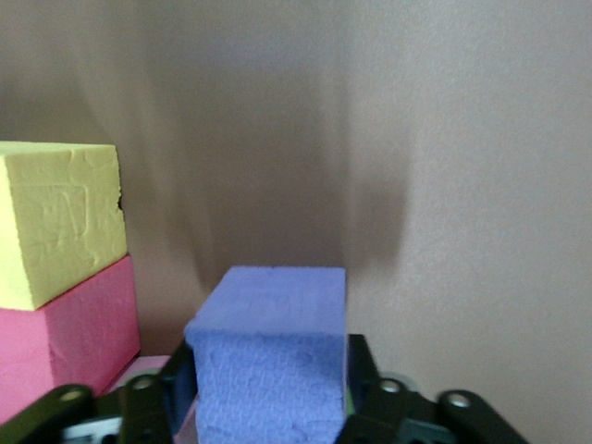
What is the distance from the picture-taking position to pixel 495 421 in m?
0.096

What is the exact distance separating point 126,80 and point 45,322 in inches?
4.37

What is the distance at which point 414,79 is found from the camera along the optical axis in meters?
0.149

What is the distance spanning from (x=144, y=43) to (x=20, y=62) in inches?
2.56

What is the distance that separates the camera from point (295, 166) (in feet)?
0.546

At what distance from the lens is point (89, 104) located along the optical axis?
0.172 meters

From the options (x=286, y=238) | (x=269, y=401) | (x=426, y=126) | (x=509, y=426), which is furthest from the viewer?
(x=286, y=238)

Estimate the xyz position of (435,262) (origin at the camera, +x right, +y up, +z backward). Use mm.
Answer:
(64, -17, -169)

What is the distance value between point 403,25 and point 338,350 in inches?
5.08

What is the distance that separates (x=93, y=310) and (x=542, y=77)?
21.8cm

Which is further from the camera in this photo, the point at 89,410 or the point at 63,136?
the point at 63,136

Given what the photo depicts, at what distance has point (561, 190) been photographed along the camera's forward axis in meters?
0.152

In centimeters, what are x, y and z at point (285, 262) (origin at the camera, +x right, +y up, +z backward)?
(-0.7, -1.8, -18.0)

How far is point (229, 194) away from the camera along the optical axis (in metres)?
0.174

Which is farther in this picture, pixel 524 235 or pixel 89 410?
pixel 524 235

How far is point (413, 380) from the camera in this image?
188 mm

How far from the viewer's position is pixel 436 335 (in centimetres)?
17.9

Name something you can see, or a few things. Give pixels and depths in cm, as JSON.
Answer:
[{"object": "purple block", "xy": [269, 370], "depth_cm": 12.6}, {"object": "yellow cube", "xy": [60, 223], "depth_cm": 14.5}]
